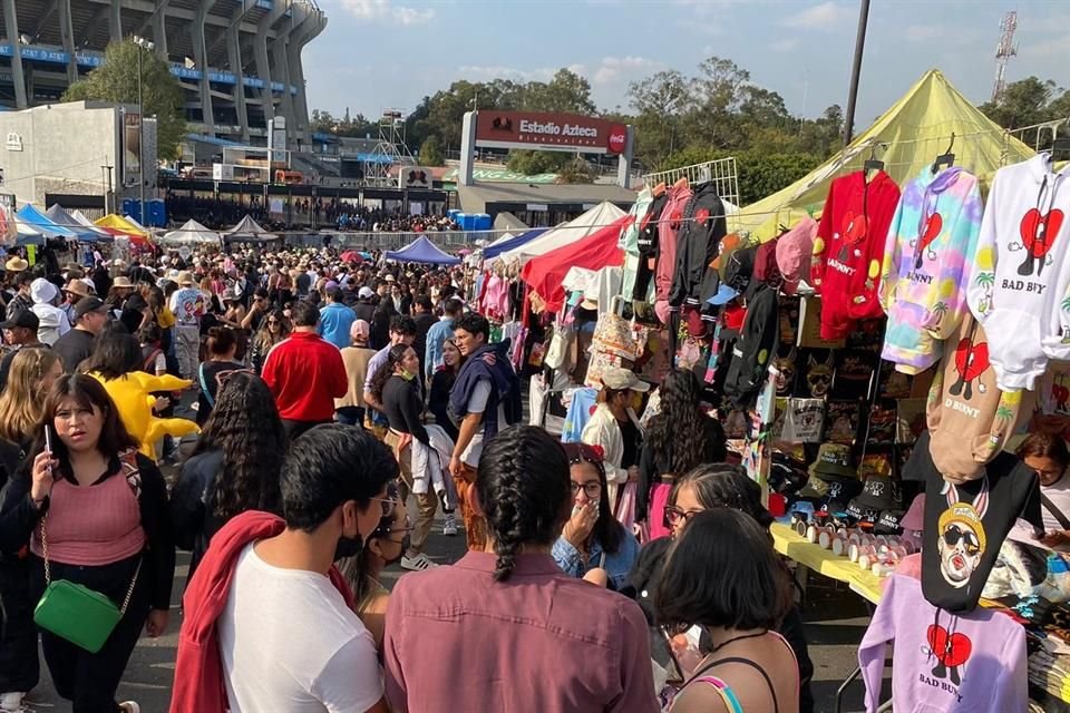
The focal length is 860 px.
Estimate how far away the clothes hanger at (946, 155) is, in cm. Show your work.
Opposite edges: (955, 133), (931, 172)
Real size ≈ 20.5 cm
Size in pixels = sqrt((955 - 931)^2 + (172 - 133)^2) = 46 px
Distance from the camera = focal length * real size / size in pixels = 860 * 20.5 / 46 = 383.3 cm
